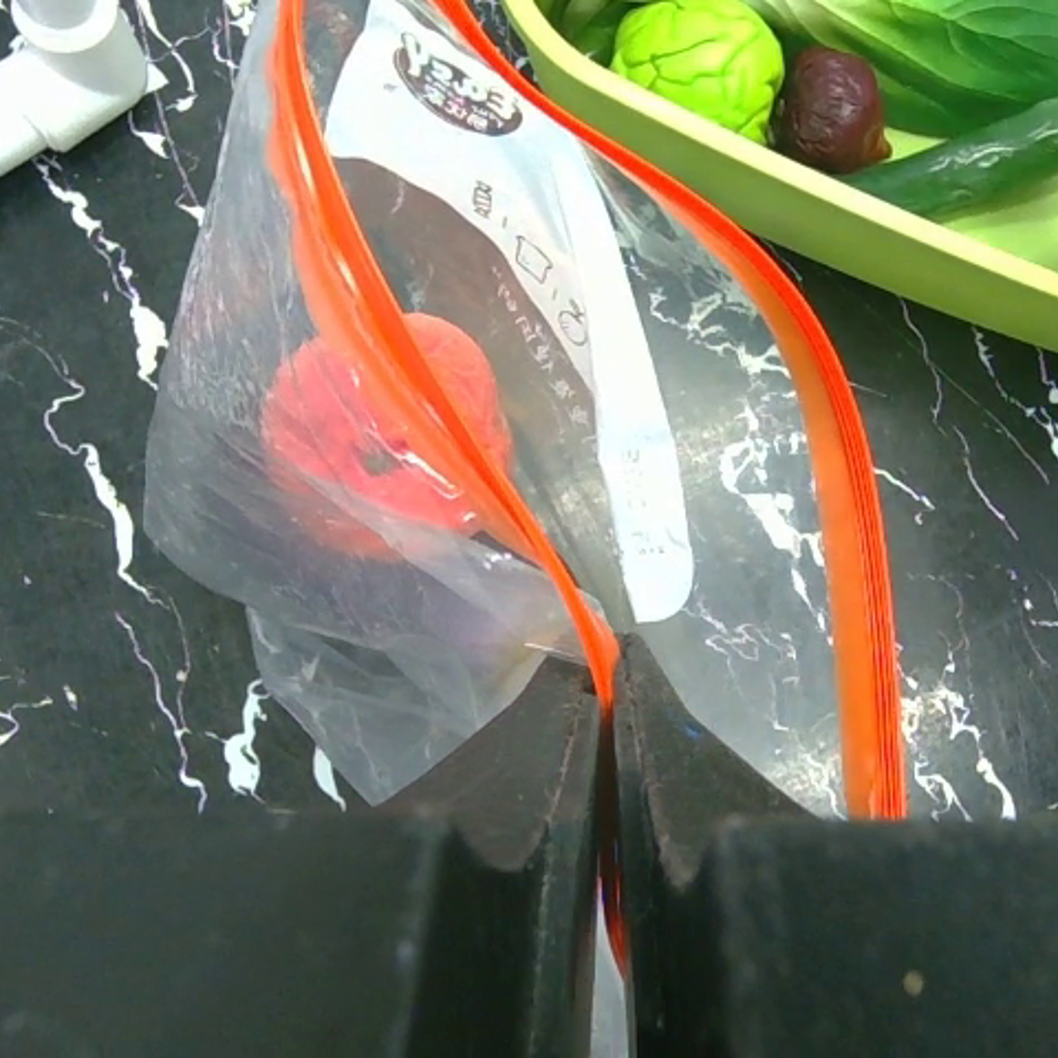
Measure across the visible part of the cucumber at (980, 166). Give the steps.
Real span ≈ 2.9 cm
Opposite edges: (968, 134), (993, 200)
Span in pixels = √((993 − 968)² + (200 − 134)²) = 71 px
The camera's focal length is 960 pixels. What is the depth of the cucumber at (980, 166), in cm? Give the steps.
Distance from the camera = focal length × real span ÷ span in pixels = 960 × 2.9 ÷ 71 = 39.2 cm
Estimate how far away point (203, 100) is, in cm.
37.4
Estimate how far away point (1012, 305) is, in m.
0.357
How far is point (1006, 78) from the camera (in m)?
0.394
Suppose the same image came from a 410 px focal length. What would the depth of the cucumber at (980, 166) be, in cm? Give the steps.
Distance from the camera = focal length × real span ÷ span in pixels = 410 × 2.9 ÷ 71 = 16.7 cm
